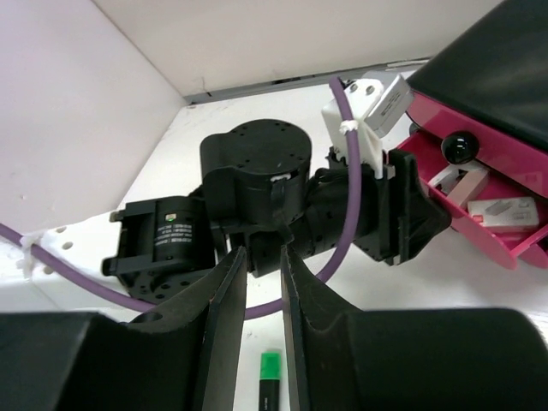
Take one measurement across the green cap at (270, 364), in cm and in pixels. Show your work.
Real size ≈ 3.2 cm
Edges: (270, 352), (270, 379)
Size in pixels = 379 - 352 = 27 px
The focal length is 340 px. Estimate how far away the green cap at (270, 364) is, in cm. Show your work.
Distance = focal length · real size / size in pixels = 340 · 3.2 / 27 = 40.3 cm
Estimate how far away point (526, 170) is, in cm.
25.1
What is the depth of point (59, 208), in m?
0.766
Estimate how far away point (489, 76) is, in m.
0.275
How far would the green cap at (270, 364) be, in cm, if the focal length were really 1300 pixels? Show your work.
Distance = focal length · real size / size in pixels = 1300 · 3.2 / 27 = 154.1 cm
